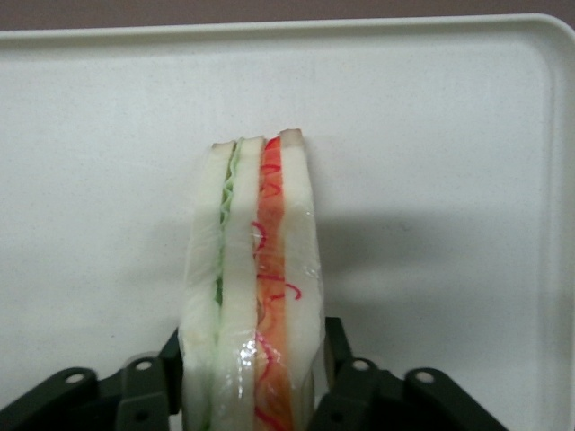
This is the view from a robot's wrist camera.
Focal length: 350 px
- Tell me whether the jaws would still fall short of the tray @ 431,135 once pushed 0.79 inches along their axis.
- yes
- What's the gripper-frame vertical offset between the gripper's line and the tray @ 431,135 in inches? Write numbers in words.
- four inches up
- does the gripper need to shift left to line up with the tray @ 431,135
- no
